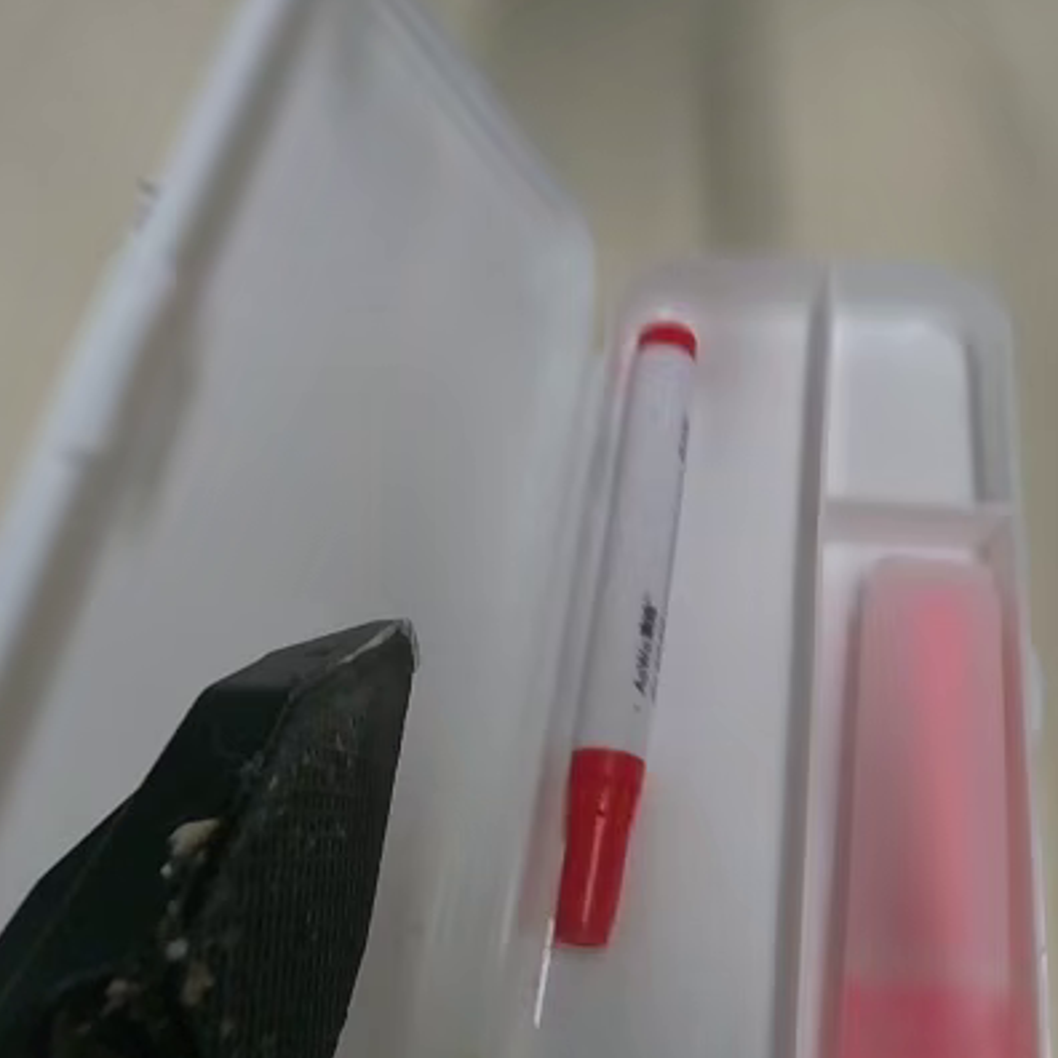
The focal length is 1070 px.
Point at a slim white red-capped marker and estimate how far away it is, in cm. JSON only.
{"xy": [626, 639], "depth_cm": 19.7}
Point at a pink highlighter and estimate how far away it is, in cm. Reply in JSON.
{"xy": [936, 1051], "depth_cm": 16.7}
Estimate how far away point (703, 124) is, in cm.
26.8
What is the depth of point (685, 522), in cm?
21.6
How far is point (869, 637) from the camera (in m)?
0.203
